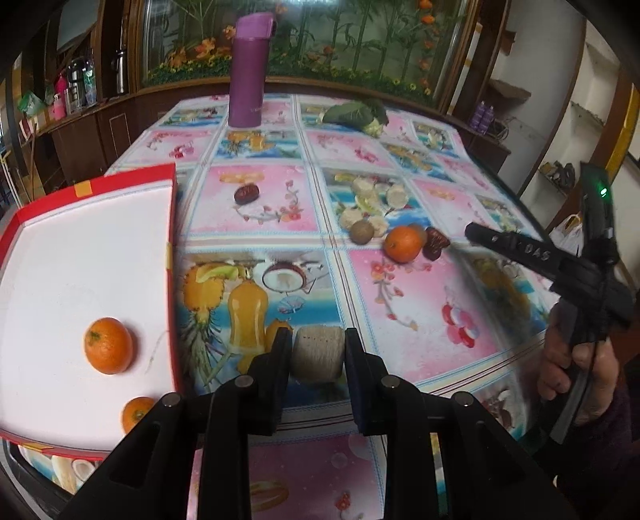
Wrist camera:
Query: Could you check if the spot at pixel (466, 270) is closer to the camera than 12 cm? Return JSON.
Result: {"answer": false}
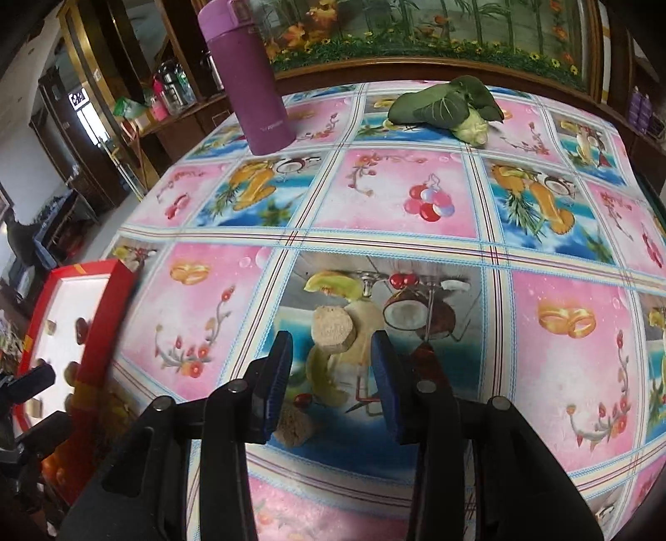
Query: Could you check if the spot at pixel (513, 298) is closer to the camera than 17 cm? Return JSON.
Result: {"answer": true}
